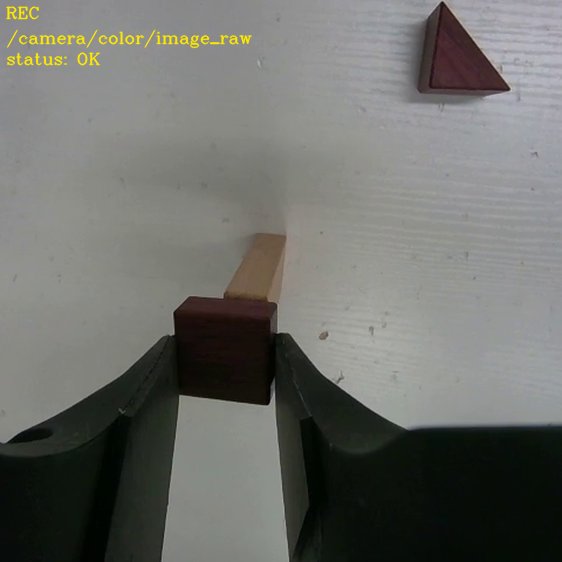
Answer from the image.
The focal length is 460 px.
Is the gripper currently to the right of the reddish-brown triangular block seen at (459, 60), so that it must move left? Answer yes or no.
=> no
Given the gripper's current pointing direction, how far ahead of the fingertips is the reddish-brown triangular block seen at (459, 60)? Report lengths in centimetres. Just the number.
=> 8.9
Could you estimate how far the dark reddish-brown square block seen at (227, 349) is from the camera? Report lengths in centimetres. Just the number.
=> 13.9
